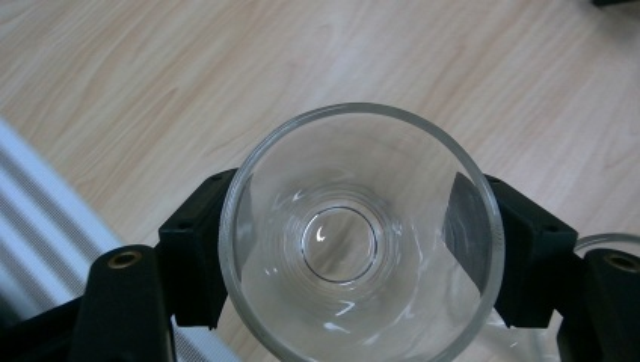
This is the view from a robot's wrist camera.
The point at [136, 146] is 0.0 in above the table.
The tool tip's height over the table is 4.5 in.
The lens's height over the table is 8.9 in.
